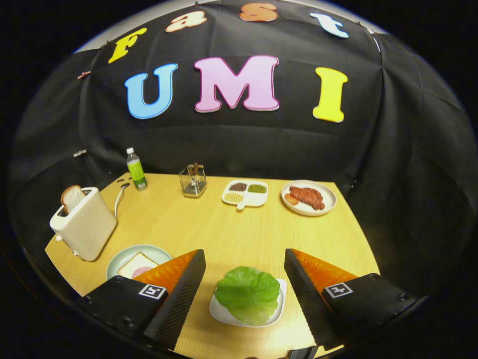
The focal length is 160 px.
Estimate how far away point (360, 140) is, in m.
0.650
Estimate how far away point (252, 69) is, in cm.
50.9
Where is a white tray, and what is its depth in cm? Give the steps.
Position in the image: (253, 200)
Opposite edges: (223, 192), (267, 197)
Size in the image = sqrt((267 - 223)^2 + (197 - 192)^2) = 44 px
Real size ≈ 16.1 cm
Distance from the camera = focal length * real size / size in the image = 160 * 16.1 / 44 = 58.5 cm
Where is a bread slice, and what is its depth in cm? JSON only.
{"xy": [140, 261], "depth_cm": 28.3}
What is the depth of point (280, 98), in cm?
58.0
